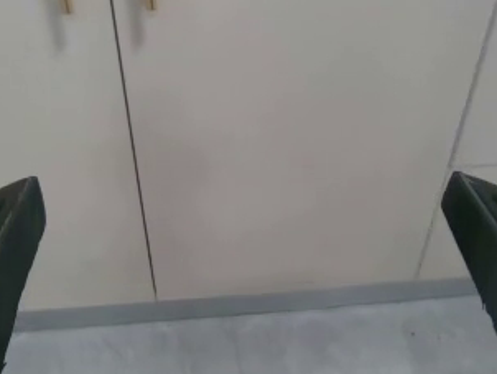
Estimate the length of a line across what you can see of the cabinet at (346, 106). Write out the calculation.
True size ~ 40.4 cm
Opposite edges: (130, 106), (463, 106)
Size in pixels = 463 - 130 = 333 px
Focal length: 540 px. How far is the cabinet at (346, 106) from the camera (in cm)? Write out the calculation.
Distance from the camera = focal length * true size / size in pixels = 540 * 40.4 / 333 = 65.5 cm
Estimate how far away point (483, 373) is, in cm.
84.6
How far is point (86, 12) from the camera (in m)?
0.539
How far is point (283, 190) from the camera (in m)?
0.719
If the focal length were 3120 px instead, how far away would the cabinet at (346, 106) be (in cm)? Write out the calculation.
Distance from the camera = focal length * true size / size in pixels = 3120 * 40.4 / 333 = 378.5 cm
